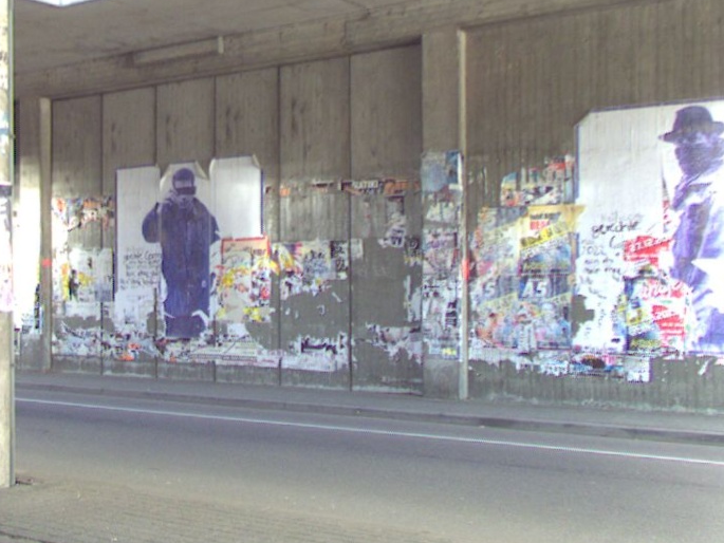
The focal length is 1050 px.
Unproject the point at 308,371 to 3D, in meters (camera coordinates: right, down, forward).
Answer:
(-0.76, 1.33, 14.75)

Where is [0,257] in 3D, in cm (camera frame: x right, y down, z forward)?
(-231, -9, 653)

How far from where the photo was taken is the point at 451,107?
1358 cm

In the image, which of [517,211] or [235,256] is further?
[235,256]

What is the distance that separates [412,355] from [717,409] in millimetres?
3443

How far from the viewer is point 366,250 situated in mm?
14358

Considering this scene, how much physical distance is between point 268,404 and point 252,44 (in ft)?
16.2

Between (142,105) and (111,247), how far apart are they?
2239mm

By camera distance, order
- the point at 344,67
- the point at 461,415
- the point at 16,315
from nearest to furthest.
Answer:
the point at 16,315 → the point at 461,415 → the point at 344,67

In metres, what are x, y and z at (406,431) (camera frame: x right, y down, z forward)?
(0.42, 1.62, 11.42)

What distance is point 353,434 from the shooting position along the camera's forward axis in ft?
35.8

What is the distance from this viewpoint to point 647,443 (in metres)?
11.2

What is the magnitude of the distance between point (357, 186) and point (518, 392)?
3.27 m

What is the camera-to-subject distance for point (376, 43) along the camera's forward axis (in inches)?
552

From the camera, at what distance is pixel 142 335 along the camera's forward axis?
15989mm

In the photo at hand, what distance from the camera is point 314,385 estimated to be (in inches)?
579

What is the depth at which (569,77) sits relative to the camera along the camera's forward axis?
43.3 ft

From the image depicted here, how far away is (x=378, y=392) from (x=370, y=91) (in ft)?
12.6

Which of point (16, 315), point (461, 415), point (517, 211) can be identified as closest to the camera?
point (16, 315)

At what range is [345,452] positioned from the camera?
31.4 feet

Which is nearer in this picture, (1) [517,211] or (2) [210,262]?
(1) [517,211]

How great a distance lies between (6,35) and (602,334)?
8.36 metres

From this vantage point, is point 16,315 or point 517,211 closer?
point 16,315
